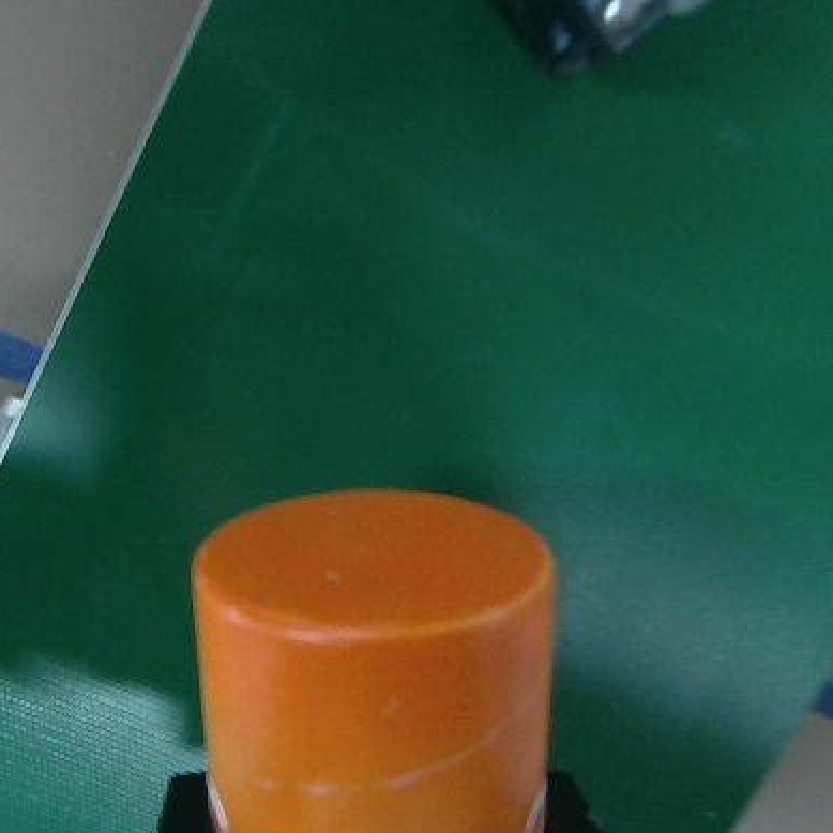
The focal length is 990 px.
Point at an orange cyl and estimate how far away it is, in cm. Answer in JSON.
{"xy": [377, 622], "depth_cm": 11.2}
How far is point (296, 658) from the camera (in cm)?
11.3
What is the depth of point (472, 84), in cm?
15.9
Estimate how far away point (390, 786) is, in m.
0.11
